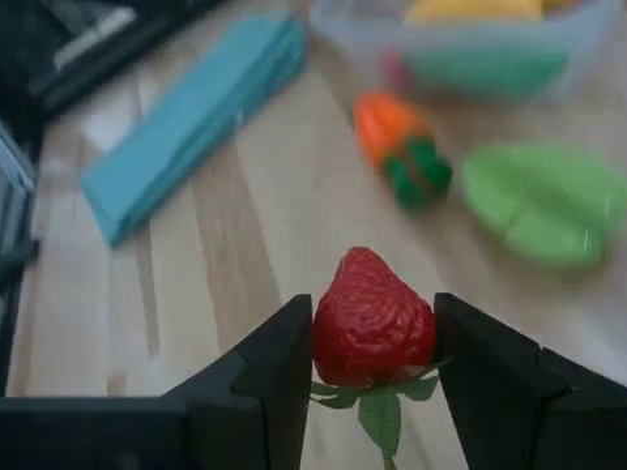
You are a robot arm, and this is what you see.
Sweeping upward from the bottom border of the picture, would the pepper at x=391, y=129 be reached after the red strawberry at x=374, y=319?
yes
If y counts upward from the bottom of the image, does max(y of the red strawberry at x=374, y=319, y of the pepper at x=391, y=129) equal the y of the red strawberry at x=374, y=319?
no
